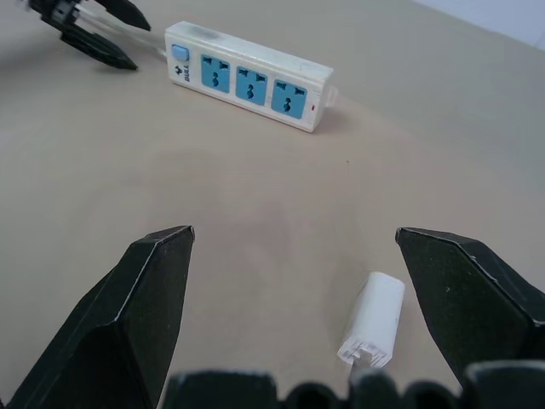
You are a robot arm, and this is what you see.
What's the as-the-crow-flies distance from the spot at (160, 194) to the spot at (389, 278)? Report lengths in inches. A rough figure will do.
7 inches
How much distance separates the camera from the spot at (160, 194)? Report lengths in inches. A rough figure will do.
10 inches
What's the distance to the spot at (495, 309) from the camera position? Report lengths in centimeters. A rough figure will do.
6 centimeters
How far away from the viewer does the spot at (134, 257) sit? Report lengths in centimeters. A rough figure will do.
7 centimeters
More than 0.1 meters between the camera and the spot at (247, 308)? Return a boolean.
True
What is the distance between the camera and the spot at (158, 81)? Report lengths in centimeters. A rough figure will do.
36 centimeters
